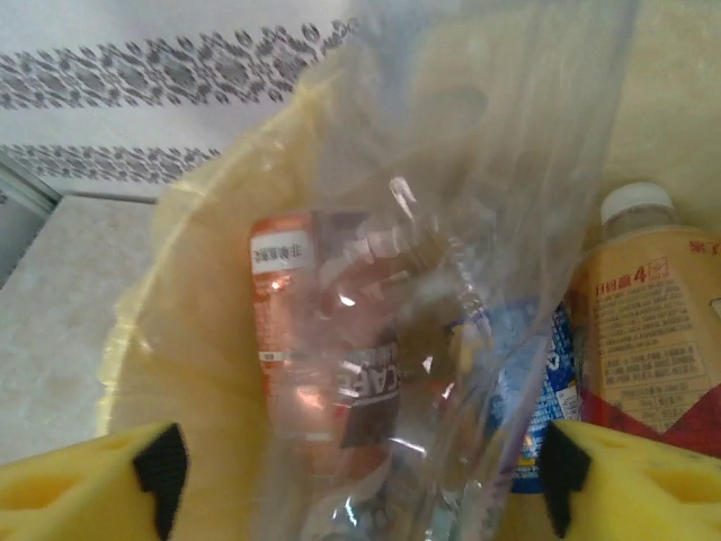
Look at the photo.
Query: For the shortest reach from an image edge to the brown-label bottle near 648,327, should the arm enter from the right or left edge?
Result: right
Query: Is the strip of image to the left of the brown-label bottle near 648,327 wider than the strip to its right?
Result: yes
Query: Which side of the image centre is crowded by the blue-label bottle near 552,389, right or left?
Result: right
